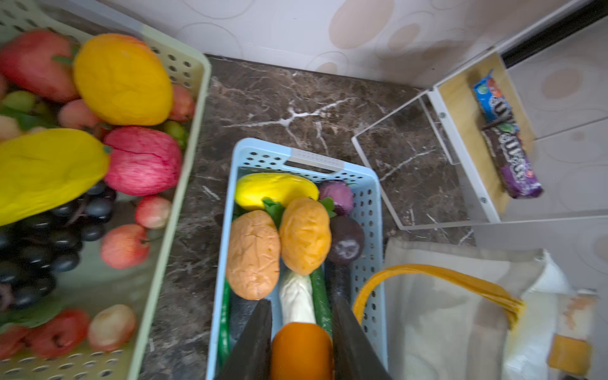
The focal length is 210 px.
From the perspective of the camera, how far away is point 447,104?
0.29 metres

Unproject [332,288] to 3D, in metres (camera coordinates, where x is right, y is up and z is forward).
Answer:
(0.045, -0.133, 0.309)

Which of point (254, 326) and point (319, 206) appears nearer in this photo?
point (254, 326)

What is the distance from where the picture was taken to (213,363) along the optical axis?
0.594ft

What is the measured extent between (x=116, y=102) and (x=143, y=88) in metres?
0.02

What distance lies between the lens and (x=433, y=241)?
0.49 m

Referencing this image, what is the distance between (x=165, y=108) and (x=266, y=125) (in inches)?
5.98

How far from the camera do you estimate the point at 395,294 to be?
14.39 inches

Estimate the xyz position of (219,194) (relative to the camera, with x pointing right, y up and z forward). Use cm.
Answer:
(-11.0, -0.6, 28.8)

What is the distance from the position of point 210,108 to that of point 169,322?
25.7cm

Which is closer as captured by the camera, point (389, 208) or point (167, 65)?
point (167, 65)

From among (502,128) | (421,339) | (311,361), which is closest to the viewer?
(311,361)

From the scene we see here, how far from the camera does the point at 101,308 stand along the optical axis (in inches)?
8.27

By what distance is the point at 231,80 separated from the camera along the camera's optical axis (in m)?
0.33

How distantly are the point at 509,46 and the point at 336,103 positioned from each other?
44.9cm

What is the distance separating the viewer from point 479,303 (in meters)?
0.22

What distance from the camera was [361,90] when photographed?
1.516 ft

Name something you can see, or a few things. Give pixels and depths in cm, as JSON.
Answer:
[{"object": "orange fruit", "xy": [300, 349], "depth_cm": 7.6}]
